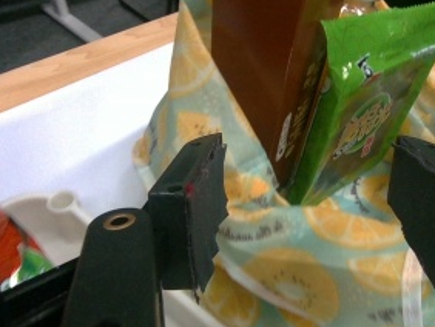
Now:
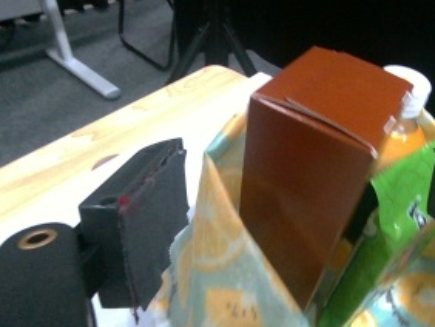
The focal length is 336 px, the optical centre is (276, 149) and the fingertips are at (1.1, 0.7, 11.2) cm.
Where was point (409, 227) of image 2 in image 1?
[357, 74]
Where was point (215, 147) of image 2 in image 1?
out of view
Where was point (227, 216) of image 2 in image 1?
[197, 49]
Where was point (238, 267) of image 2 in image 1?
[205, 94]
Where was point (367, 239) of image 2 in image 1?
[323, 95]
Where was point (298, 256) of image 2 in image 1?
[259, 101]
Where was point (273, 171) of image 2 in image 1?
[236, 18]
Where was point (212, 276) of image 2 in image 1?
[182, 102]
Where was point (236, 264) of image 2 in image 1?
[204, 91]
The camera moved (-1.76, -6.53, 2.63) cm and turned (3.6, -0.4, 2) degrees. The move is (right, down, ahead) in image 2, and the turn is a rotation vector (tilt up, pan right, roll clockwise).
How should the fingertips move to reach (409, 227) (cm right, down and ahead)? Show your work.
In image 1: (357, 74)
Lens distortion: small
Corrected for the turn = (357, 74) rotated by (-3.6, 0.4, -2) degrees = (356, 93)
Parallax in y = 93 - 227 = -134 px
Pixels from centre = 93 - 149 = -56 px
Depth = (focal length * move down - pixels from centre * move ahead) / parallax = (336 * (-6.53) - (-56) * 2.63) / (-134) = (-2194.08 - (-147.28)) / (-134) = -2046.8 / (-134) = 15.3 cm
Right of the camera = (x - centre x) * depth / focal length = (409 - 276) * 15.3 / 336 = 6.1 cm
Down from the camera = (y - centre y) * depth / focal length = (227 - 149) * 15.3 / 336 = 3.6 cm
Offset = (right, down, depth) - fingertips = (6.1, 3.6, 15.3) - (1.1, 0.7, 11.2) = (5.0, 2.9, 4.1) cm
Is that point where the fingertips would close? no
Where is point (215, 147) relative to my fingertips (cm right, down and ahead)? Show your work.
In image 1: out of view, so can't triangulate
Depth: about 15.8 cm
Right of the camera = (x - centre x) * depth / focal length = (215 - 276) * 15.8 / 336 = -2.9 cm
Down from the camera = (y - centre y) * depth / focal length = (147 - 149) * 15.8 / 336 = -0.1 cm
Offset = (right, down, depth) - fingertips = (-2.9, -0.1, 15.8) - (1.1, 0.7, 11.2) = (-4.0, -0.8, 4.6) cm
Is that point where the fingertips would close? no
